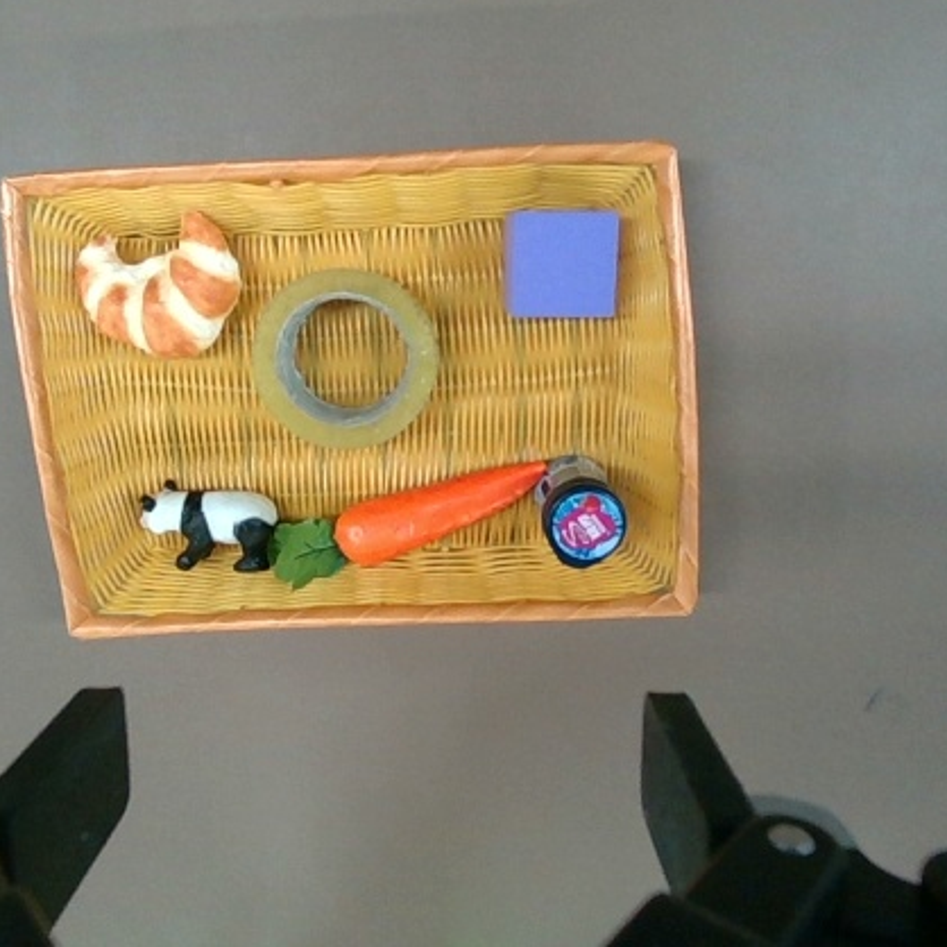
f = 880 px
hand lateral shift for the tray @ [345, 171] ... Left by 0.045 metres
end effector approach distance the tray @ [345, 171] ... 0.358 metres
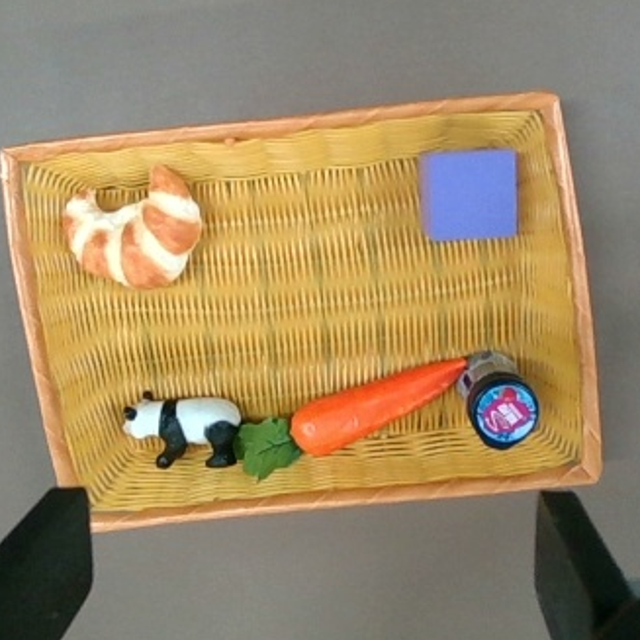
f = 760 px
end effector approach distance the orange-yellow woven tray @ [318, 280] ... 0.431 metres
